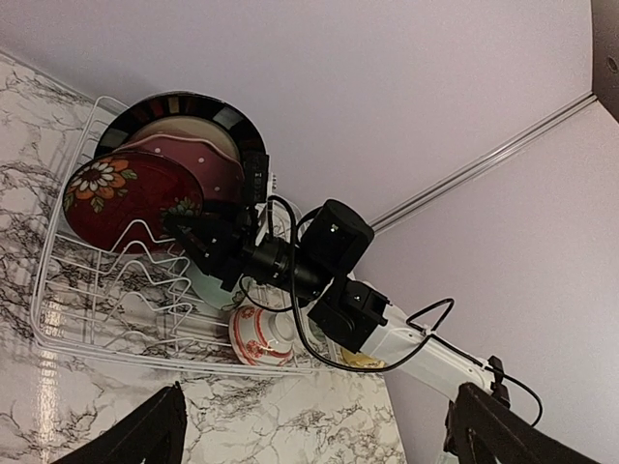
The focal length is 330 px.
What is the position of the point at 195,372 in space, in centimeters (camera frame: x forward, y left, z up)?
(39.0, 16.0, -17.9)

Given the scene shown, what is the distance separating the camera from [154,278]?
1.345ft

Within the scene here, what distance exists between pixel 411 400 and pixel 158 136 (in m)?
0.81

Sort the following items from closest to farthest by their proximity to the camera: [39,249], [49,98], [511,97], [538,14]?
[39,249] → [49,98] → [538,14] → [511,97]

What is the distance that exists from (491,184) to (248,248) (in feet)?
2.56

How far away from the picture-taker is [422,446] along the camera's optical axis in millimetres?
692

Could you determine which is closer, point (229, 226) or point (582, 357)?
point (229, 226)

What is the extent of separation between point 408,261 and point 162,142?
30.38 inches

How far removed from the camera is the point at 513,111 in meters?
0.71

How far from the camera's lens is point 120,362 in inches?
11.56

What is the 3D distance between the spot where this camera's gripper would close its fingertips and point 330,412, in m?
0.55

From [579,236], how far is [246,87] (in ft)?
2.77

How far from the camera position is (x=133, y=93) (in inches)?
18.71

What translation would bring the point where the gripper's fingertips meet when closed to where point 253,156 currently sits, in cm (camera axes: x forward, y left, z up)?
(23.2, 6.5, 13.8)

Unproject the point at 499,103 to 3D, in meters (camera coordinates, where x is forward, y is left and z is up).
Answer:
(0.685, -0.462, 0.338)

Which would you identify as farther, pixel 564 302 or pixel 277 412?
pixel 564 302

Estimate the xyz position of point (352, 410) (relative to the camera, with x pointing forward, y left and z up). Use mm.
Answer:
(621, -77, -363)

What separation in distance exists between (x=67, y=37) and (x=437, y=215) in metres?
0.98

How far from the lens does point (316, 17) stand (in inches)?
17.85

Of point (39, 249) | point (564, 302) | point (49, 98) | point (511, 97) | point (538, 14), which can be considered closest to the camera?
point (39, 249)

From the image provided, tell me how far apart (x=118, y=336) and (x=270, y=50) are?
48.8 centimetres

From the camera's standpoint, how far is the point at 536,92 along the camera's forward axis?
2.174ft

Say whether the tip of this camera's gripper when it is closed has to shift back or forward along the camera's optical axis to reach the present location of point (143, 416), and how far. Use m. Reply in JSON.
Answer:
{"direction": "back", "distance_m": 0.022}

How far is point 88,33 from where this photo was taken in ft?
1.18

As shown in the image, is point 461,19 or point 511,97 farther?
point 511,97

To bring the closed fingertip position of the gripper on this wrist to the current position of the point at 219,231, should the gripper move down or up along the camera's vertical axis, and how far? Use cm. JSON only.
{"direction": "up", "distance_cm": 6.0}

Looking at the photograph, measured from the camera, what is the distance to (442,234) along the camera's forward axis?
2.913 ft
